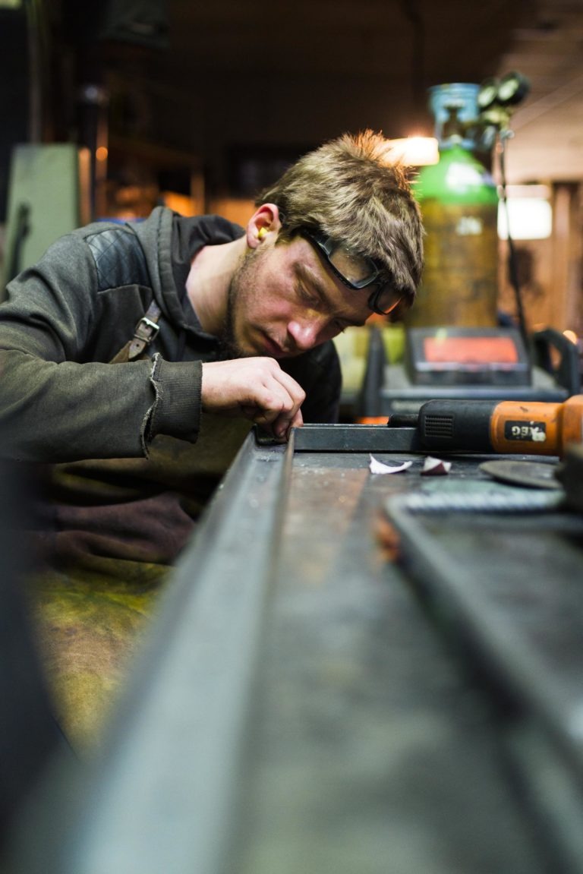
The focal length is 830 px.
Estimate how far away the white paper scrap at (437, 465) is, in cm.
97.1
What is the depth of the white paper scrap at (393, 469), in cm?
100.6
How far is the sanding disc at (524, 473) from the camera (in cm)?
87.5
